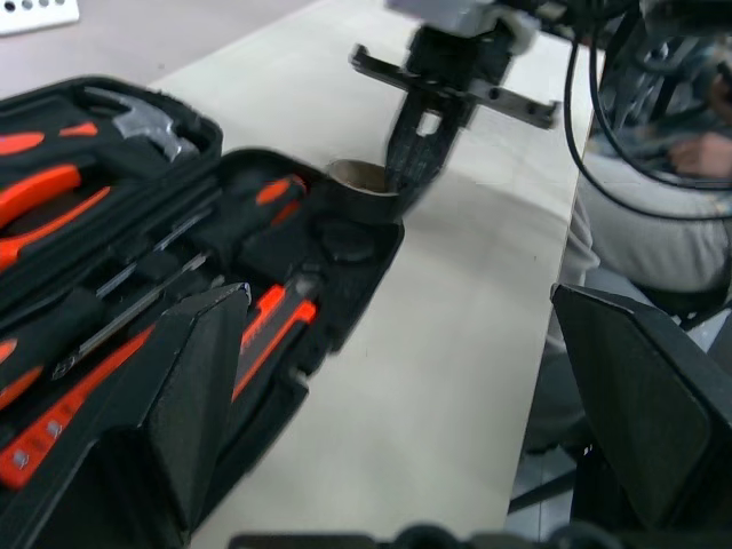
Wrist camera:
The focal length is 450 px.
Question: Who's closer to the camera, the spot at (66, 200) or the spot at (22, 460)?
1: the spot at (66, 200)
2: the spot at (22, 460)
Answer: 2

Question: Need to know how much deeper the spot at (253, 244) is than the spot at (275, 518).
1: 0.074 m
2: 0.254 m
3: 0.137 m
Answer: 1

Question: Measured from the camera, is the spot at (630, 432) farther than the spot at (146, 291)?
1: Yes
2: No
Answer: 2

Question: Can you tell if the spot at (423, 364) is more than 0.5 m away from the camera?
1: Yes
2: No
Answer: 2

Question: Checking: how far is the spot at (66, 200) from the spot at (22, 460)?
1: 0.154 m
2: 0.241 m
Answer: 1

